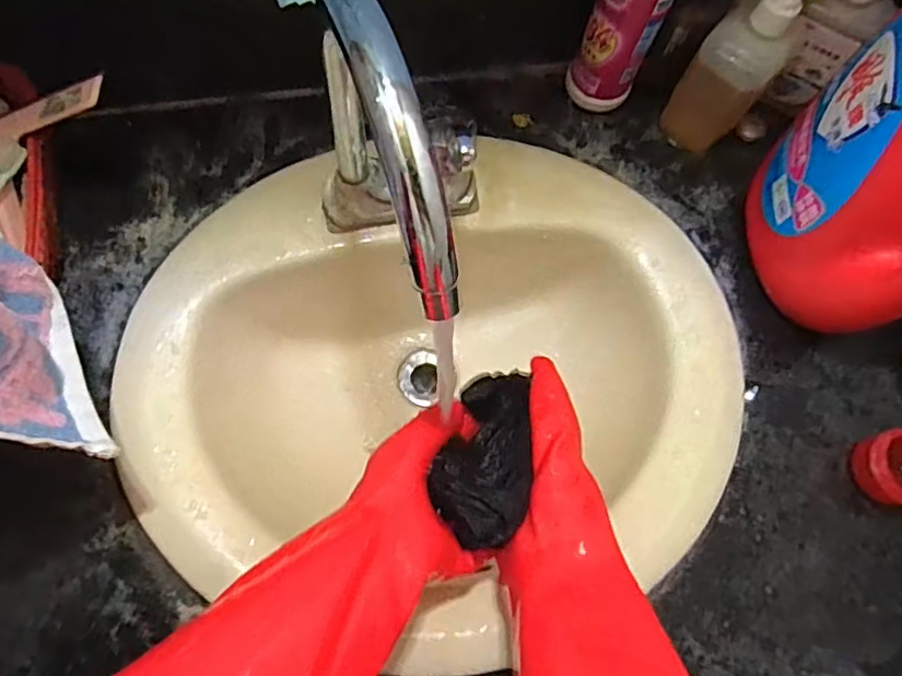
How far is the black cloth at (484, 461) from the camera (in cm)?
42.2
